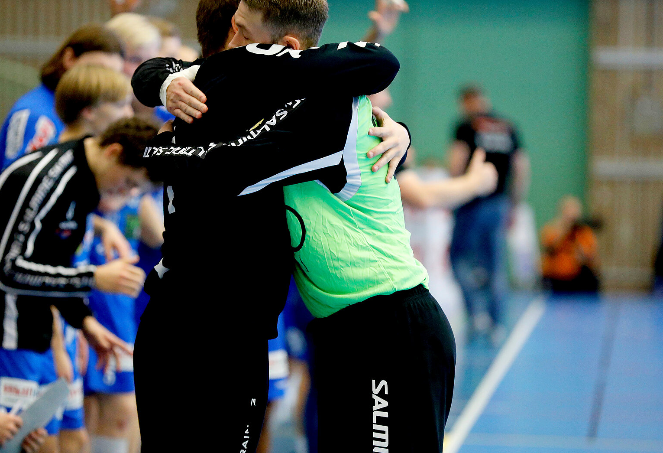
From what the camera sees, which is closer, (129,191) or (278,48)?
(278,48)

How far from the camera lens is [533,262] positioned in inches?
1017

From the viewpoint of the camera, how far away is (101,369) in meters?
5.73

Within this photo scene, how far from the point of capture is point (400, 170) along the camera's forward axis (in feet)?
24.5

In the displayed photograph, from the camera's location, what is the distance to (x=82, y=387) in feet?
22.5

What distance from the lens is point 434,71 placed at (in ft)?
90.4

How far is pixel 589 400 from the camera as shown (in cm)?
1176

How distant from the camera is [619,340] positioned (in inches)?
667

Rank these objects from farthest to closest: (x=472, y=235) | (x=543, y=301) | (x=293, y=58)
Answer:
1. (x=543, y=301)
2. (x=472, y=235)
3. (x=293, y=58)

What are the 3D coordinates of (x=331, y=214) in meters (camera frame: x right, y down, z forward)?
(0.00, -0.03, 3.81)

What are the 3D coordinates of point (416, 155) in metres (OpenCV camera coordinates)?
(1.41, -1.17, 28.54)

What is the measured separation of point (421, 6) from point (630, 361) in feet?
44.4

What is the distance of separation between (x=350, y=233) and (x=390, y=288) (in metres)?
0.15

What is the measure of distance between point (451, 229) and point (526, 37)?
28.2 ft

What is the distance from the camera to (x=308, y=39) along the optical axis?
3998 mm

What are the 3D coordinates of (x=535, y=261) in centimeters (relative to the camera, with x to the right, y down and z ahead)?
(311, 54, 2638)

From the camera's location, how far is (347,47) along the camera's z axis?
149 inches

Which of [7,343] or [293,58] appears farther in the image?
[7,343]

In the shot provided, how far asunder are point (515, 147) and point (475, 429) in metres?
7.49

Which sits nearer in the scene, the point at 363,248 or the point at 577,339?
the point at 363,248

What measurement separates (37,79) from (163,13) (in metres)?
2.36

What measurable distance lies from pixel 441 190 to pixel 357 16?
20577 mm

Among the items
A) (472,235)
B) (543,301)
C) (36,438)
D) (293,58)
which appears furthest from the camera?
(543,301)
